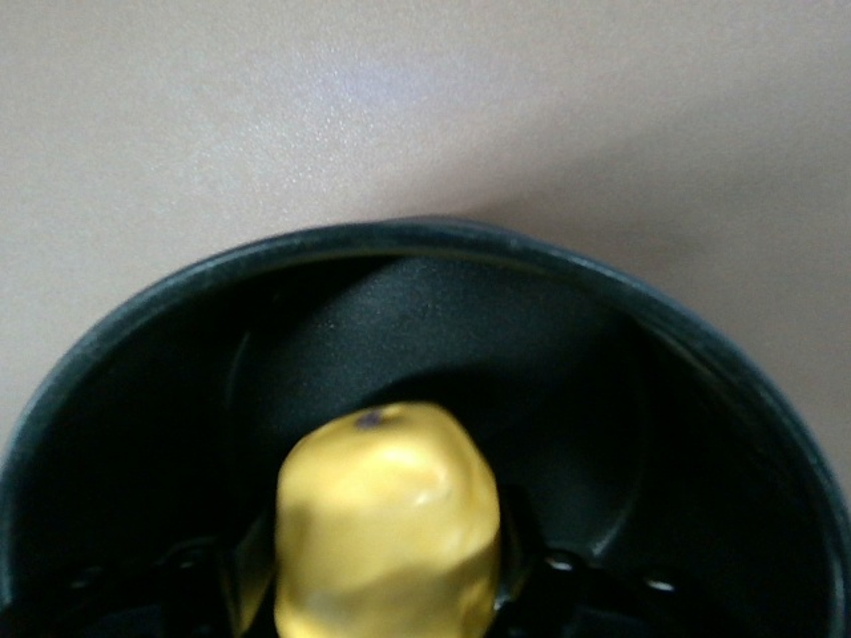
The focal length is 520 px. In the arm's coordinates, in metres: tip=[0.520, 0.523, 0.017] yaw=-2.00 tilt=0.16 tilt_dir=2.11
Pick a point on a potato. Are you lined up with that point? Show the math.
Potato: at (386, 525)
Spot straight below the gripper: (395, 508)
Error right in the image ≈ 0.004 m
Error up in the image ≈ 0.020 m, after correcting for the viewing angle (in raw pixels, the point is below the landing spot)
Image right, in the arm's axes = (cos(yaw), sin(yaw)) = (cos(-2.00), sin(-2.00)) = (-0.416, -0.909)
Image up, in the arm's axes = (-sin(yaw), cos(yaw)) = (0.909, -0.416)
Move = error right × image right + error up × image up = 0.004 × (-0.416, -0.909) + 0.020 × (0.909, -0.416) = (0.017, -0.012) m
New position = tip + move = (0.520, 0.523) + (0.017, -0.012) = (0.537, 0.511) m
Distance to move = √(0.017² + (-0.012)²) = 0.021 m
Lined up (within 0.02 m)? 0.021 ≥ 0.02, so no
